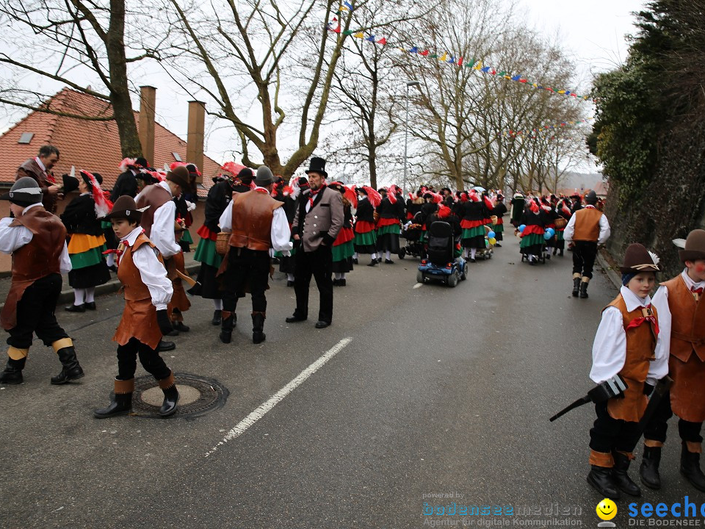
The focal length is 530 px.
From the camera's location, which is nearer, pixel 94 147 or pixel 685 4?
pixel 685 4

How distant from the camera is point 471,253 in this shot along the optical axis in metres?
15.6

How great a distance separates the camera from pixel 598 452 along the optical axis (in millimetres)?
3473

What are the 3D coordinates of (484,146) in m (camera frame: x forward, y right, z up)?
(36.90, 9.20, 8.21)

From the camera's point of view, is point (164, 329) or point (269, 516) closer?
point (269, 516)

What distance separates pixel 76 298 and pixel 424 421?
18.0ft

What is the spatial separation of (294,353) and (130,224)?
253cm

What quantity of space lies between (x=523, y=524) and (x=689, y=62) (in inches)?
382

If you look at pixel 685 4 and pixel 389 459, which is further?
pixel 685 4

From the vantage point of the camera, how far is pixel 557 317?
8.62 metres

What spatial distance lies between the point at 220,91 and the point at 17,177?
13463mm

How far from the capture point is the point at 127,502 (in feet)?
10.4

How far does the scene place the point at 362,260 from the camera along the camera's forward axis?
14.9 meters

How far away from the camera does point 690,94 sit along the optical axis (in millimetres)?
10161

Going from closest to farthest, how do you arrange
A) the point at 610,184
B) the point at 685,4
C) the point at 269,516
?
the point at 269,516 < the point at 685,4 < the point at 610,184

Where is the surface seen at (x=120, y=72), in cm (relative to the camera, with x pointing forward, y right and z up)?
(1165, -499, 413)

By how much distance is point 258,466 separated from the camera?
3605mm

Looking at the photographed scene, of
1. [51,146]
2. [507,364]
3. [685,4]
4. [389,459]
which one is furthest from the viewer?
[685,4]

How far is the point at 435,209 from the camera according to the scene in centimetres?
1365

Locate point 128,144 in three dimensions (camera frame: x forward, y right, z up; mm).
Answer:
(11565, -4783, 2564)

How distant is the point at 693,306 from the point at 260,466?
123 inches

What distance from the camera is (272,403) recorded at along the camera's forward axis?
4647mm

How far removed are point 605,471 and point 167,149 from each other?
1205 inches
